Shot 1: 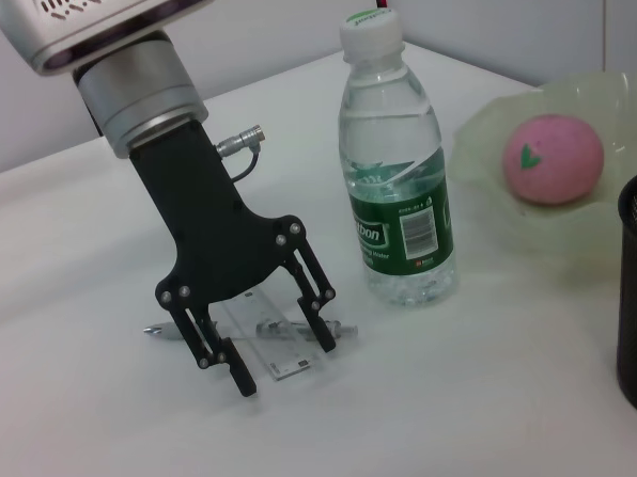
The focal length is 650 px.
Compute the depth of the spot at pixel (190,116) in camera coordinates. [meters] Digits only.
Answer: 0.322
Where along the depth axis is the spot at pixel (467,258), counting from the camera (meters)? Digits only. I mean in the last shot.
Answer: 0.447
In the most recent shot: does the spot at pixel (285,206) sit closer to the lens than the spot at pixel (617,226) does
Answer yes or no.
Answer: no
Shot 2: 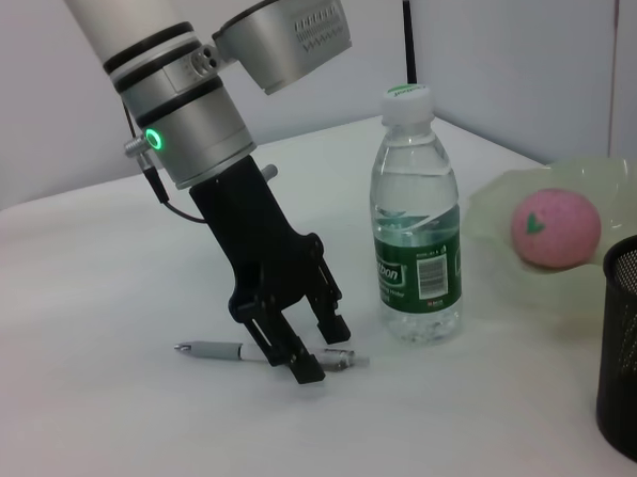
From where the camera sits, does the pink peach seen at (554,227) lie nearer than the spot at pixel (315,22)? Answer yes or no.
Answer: no
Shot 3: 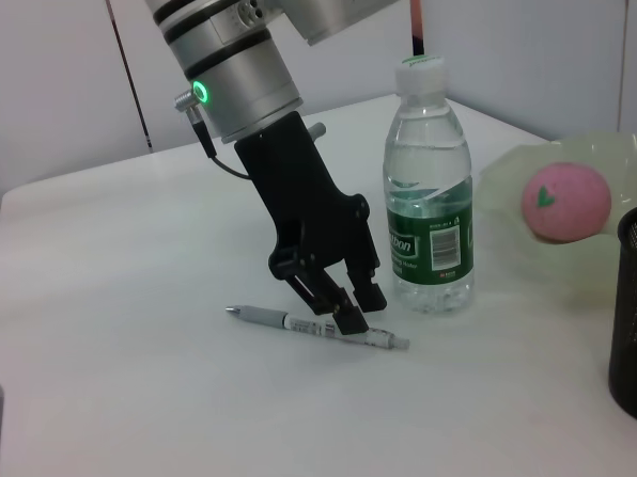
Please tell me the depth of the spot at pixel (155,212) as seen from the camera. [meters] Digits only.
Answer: 0.705
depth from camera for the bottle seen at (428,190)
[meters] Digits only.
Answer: 0.420
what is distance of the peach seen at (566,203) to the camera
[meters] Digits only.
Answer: 0.504
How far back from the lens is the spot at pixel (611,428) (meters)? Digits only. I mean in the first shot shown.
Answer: 0.312
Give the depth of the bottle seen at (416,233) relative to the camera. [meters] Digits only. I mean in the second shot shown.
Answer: 0.421
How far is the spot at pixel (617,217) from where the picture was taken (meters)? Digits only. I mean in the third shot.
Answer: 0.543
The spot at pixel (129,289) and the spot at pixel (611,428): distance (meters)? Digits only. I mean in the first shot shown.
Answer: 0.352
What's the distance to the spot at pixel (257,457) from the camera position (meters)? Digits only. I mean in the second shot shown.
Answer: 0.389
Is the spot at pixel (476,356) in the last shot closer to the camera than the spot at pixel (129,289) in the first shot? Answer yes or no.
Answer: yes
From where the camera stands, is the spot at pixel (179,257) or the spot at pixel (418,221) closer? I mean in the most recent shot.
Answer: spot at pixel (418,221)
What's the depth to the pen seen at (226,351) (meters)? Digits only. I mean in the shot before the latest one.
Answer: 0.480
